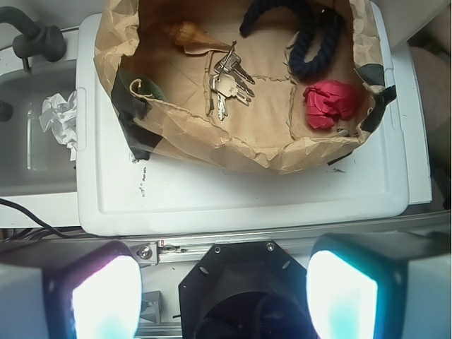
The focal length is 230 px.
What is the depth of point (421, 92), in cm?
28.7
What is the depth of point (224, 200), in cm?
27.9
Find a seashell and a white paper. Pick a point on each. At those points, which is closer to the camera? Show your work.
Seashell: at (187, 35), depth ≈ 26.1 cm
White paper: at (58, 116), depth ≈ 31.8 cm
Comparison: 26.1 < 31.8
Closer to the camera: seashell
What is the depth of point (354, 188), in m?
0.28
